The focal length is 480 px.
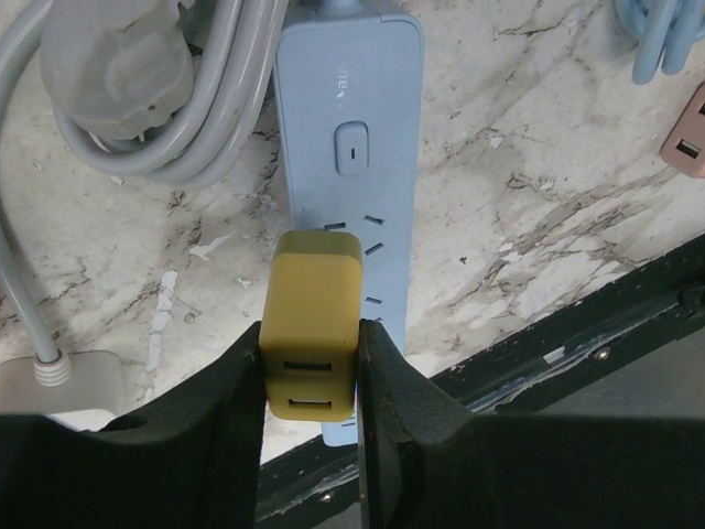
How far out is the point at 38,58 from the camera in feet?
0.44

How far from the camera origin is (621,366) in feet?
1.31

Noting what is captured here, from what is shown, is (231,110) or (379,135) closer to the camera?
(231,110)

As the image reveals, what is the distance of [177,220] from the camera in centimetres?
18.2

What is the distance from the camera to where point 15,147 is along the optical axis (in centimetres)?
14.6

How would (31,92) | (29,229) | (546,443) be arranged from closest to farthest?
(546,443)
(31,92)
(29,229)

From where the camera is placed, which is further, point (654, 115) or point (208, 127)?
point (654, 115)

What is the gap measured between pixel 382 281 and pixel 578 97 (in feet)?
0.39

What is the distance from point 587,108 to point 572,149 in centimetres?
2.0

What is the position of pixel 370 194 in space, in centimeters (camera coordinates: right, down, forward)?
(0.6, -2.4, 16.6)

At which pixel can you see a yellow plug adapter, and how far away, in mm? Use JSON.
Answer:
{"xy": [312, 320], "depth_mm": 125}

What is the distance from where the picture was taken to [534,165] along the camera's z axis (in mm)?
226

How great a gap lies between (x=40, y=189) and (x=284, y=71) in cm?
9.4

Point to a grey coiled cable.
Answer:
[136,99]

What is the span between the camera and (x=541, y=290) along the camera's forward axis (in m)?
0.29

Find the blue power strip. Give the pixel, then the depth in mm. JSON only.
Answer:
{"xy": [348, 165], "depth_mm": 156}

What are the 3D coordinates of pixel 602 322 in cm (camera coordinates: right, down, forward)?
(17.9, 4.2, 34.7)

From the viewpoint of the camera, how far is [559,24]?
184mm

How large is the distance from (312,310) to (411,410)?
5.4 cm

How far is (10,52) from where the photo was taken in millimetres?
126
